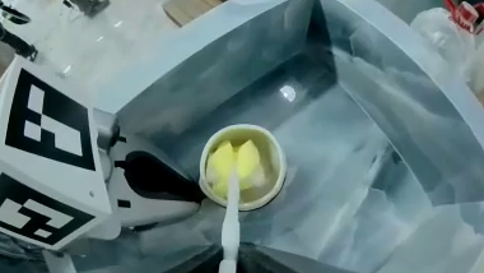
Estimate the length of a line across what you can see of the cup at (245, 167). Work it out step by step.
Physical size ≈ 9.0 cm
Endpoints: (199, 167), (285, 167)
Size in the image = 285 − 199 = 86 px
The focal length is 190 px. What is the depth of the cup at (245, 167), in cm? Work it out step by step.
Depth = focal length × physical size ÷ size in the image = 190 × 9.0 ÷ 86 = 19.9 cm
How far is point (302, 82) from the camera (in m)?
0.286
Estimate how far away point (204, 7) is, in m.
1.265
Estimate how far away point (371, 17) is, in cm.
16.4
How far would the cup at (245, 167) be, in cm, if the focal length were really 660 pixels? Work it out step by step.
Depth = focal length × physical size ÷ size in the image = 660 × 9.0 ÷ 86 = 69.1 cm
